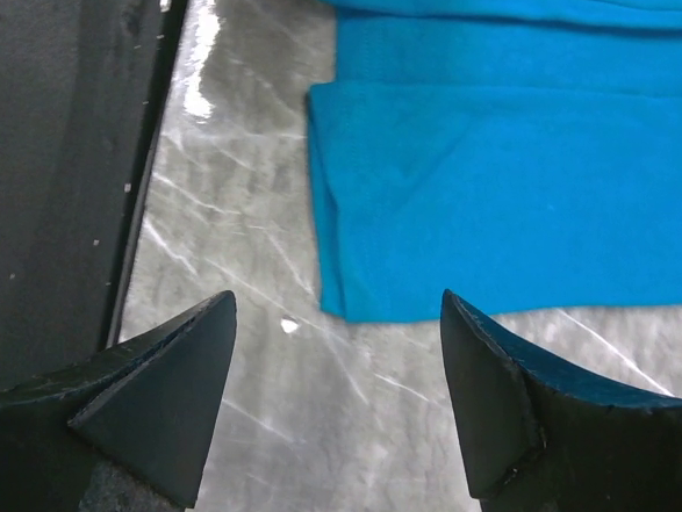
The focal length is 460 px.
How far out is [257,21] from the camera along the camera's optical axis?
0.651ft

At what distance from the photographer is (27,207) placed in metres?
0.192

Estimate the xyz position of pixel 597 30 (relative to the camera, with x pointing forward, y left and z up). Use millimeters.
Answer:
(216, -125, 110)

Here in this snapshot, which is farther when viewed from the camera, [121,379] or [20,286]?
[20,286]

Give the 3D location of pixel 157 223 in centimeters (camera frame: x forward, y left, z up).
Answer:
(20.2, 8.1, 1.4)

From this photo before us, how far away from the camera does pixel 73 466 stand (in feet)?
0.217

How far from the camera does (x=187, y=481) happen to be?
0.109m

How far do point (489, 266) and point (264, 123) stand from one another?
127 mm

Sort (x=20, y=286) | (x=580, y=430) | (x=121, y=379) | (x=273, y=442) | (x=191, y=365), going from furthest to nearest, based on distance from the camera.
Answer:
(x=273, y=442) > (x=20, y=286) > (x=191, y=365) > (x=121, y=379) > (x=580, y=430)

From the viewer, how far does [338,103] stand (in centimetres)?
20.4

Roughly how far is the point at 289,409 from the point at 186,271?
81mm

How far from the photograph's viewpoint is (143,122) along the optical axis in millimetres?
196

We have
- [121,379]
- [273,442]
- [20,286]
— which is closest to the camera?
[121,379]

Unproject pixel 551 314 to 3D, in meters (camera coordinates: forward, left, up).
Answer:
(0.233, -0.109, -0.030)

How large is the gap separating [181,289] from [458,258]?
13.0 centimetres

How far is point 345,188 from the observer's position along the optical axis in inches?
8.24

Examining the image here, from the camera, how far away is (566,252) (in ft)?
0.748

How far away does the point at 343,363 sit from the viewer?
8.69 inches

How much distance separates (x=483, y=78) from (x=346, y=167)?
0.251 feet

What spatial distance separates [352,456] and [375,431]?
0.017 metres

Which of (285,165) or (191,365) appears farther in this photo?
(285,165)

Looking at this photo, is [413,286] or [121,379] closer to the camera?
[121,379]

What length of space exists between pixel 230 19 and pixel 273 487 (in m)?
0.217
